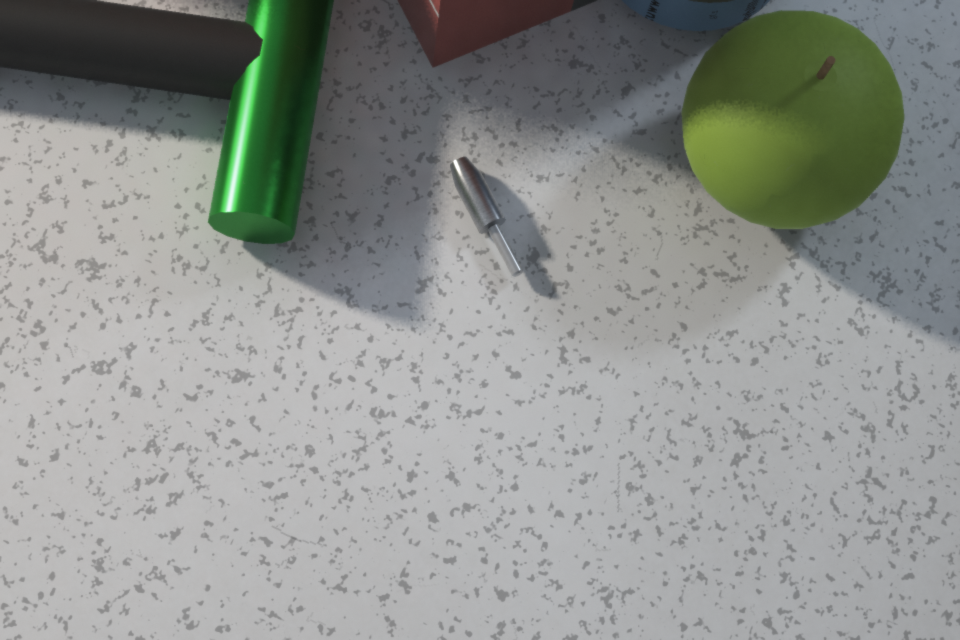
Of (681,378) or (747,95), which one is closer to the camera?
(747,95)

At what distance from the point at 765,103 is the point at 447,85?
111 millimetres

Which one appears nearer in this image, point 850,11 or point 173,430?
point 173,430

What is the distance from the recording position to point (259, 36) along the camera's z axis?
18.63 inches

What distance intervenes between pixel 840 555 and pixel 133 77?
10.39 inches

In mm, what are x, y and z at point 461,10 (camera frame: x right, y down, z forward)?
(-6, -96, 472)

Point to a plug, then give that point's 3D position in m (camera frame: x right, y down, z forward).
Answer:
[483, 208], at (0.001, -0.035, 0.479)

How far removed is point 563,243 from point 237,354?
4.29 inches

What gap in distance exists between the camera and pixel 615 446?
0.470 meters

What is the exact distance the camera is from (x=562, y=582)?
456 mm

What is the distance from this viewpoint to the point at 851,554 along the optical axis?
466 millimetres

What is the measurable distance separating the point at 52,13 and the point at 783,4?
0.241 meters

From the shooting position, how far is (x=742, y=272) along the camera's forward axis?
49.0cm

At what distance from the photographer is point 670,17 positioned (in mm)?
501

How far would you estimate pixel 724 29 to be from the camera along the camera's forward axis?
0.515 m

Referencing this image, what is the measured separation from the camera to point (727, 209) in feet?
1.556

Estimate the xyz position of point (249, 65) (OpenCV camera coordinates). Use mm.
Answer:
(-71, -79, 471)

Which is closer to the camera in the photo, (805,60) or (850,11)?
(805,60)
